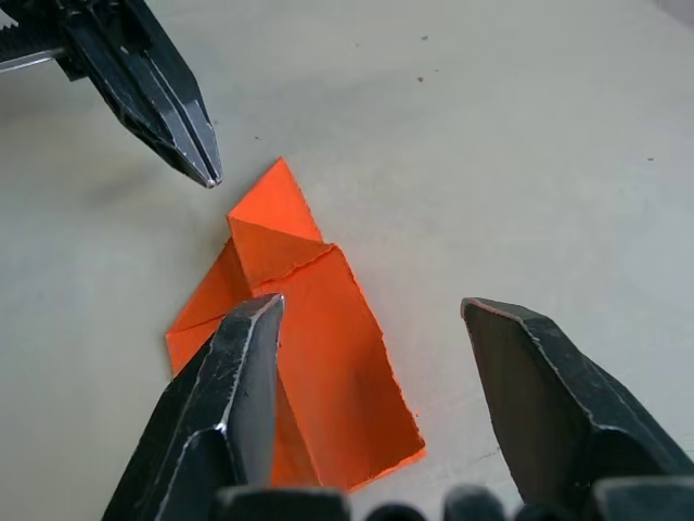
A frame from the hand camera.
Compare point column 370, row 456 with point column 119, row 248: which one is closer to the camera?
Point column 370, row 456.
Compare point column 333, row 134 with point column 575, row 302: which one is closer to the camera?
Point column 575, row 302.
Compare point column 260, row 272 with point column 645, row 188: which one is closer to the camera?
Point column 260, row 272.
What is the depth value of point column 135, row 15, in inches? No need to be exact.
6 in.
Please estimate how far point column 135, row 15 lies from point column 260, row 272. (in inches) No need to be exact.
4 in.
